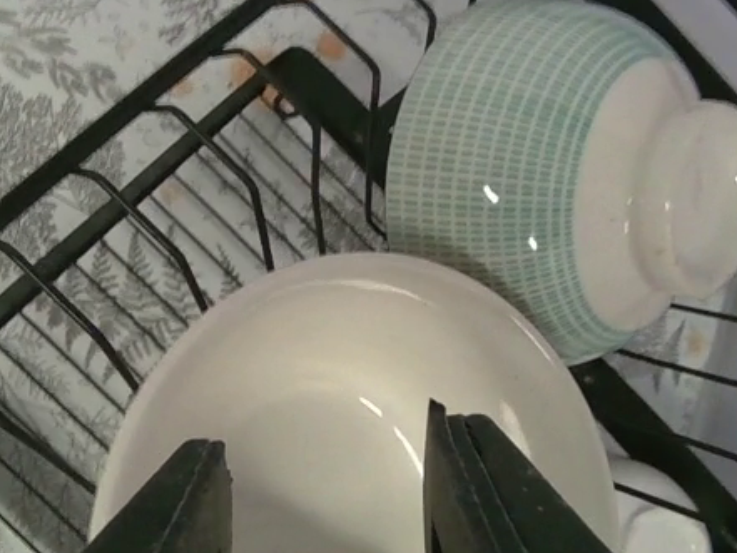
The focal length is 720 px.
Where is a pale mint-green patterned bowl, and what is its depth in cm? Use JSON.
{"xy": [575, 189], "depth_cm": 16.5}
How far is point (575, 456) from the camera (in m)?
0.16
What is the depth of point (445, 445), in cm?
8.6
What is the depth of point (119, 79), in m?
0.42
